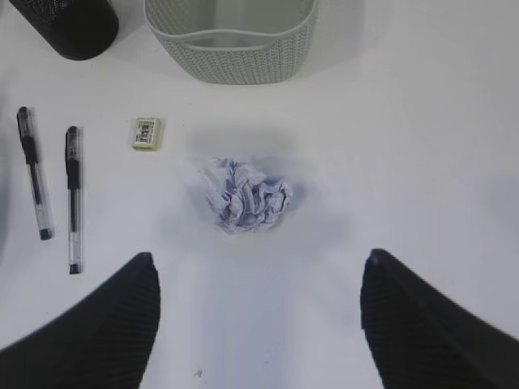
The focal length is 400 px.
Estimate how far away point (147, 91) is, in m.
0.423
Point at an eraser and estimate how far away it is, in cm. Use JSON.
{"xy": [145, 134], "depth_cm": 39.3}
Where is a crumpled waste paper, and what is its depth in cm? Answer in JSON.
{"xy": [246, 196], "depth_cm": 32.8}
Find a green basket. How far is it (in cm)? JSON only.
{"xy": [231, 49], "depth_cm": 33.5}
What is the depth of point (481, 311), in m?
0.318
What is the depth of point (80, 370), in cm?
7.1
